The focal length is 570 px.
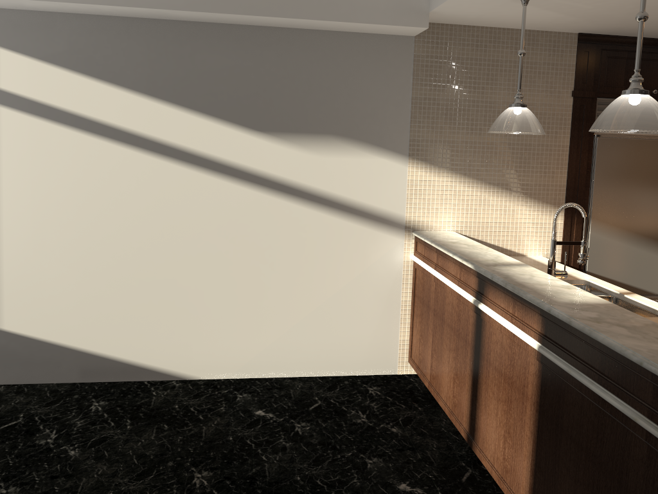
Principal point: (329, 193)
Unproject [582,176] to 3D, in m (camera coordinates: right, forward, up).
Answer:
(1.93, 4.32, 0.13)

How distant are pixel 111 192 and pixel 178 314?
0.96m

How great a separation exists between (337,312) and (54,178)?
2151 millimetres

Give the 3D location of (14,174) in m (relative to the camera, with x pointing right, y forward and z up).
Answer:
(-2.07, 3.73, 0.12)

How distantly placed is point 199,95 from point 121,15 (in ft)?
2.30

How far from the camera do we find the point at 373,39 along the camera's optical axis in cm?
399

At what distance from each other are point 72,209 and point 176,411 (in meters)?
1.49

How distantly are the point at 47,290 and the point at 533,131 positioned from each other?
326 centimetres

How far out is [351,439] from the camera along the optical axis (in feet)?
10.9

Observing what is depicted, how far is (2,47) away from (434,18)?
2.85 m

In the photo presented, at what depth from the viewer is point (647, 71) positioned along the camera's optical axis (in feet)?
14.2

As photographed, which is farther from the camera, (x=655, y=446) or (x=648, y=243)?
(x=648, y=243)

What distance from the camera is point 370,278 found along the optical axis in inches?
164

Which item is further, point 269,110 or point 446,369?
point 269,110

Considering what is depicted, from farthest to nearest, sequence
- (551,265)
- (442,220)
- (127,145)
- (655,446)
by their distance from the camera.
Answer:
(442,220) → (127,145) → (551,265) → (655,446)

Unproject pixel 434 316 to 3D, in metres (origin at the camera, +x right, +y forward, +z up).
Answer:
(0.70, 3.74, -0.81)

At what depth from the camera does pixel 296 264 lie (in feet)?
13.3

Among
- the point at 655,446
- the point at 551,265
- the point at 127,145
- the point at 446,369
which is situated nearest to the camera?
the point at 655,446

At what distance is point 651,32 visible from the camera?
13.4 feet

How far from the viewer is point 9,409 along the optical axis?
351 centimetres

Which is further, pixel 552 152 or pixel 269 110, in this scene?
pixel 552 152

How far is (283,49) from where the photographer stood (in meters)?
3.91

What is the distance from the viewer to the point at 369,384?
160 inches
